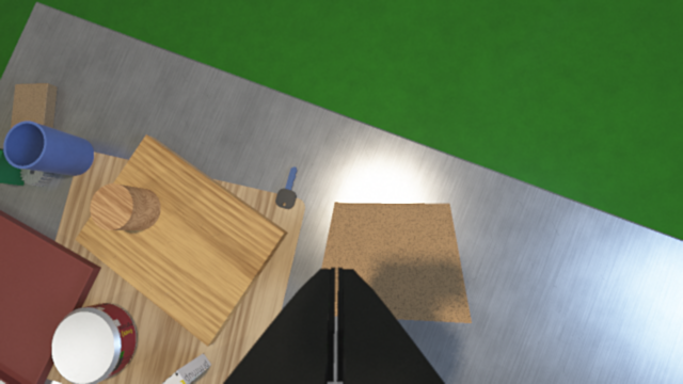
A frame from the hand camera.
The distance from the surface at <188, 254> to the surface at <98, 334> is 12.8 centimetres.
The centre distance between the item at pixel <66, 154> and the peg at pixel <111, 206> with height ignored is 12.7 centimetres.
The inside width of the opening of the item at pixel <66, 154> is 4.8 centimetres.
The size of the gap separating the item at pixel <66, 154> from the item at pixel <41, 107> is 2.0 centimetres.
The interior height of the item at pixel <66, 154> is 6.4 centimetres.
